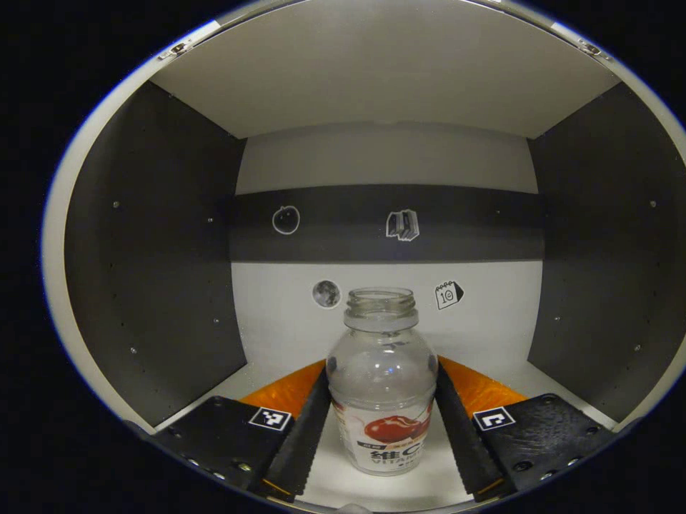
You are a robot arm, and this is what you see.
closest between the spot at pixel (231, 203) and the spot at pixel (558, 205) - The spot at pixel (558, 205).
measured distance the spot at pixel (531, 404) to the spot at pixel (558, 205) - 29.2 cm.
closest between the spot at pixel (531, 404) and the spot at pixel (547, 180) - The spot at pixel (531, 404).
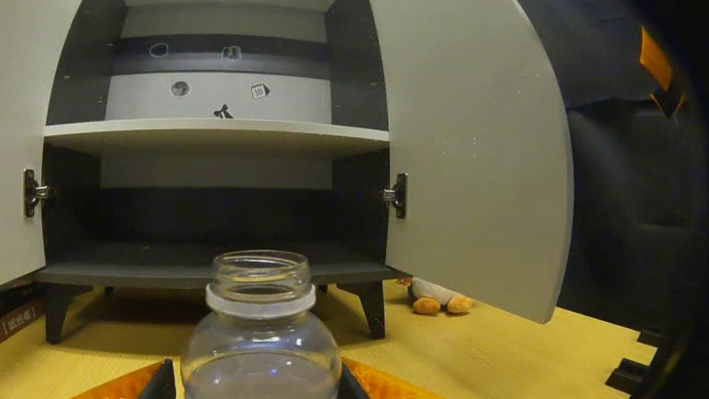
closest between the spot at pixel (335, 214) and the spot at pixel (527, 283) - The spot at pixel (527, 283).
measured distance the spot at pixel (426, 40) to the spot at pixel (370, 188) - 26.0 cm.
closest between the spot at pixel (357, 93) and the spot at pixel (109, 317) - The spot at pixel (109, 317).
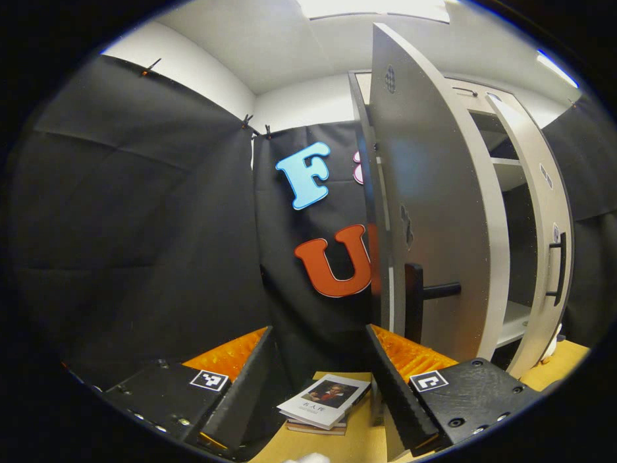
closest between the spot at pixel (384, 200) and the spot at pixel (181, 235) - The spot at pixel (384, 200).
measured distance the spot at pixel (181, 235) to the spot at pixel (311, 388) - 68.9 cm.
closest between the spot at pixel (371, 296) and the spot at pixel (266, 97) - The spot at pixel (371, 296).
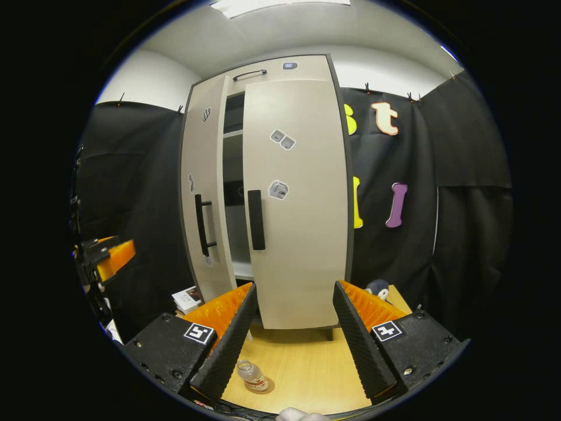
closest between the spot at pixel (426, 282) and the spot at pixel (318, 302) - The spot at pixel (318, 302).
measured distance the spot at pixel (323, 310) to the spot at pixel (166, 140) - 127.6 cm.
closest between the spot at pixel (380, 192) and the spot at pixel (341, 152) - The spot at pixel (341, 152).
